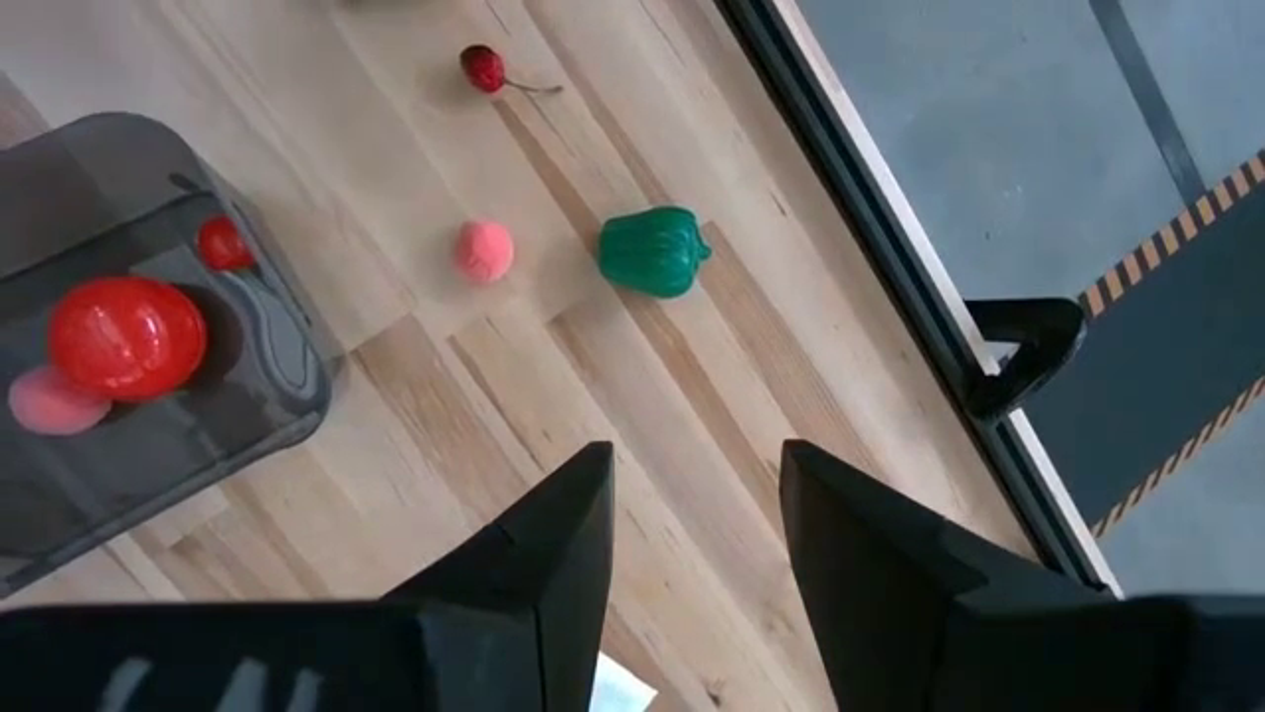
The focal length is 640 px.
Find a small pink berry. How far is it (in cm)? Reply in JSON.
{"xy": [485, 250], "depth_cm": 32.1}
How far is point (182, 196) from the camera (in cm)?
30.5
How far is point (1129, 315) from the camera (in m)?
1.500
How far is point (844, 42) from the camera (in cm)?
133.1
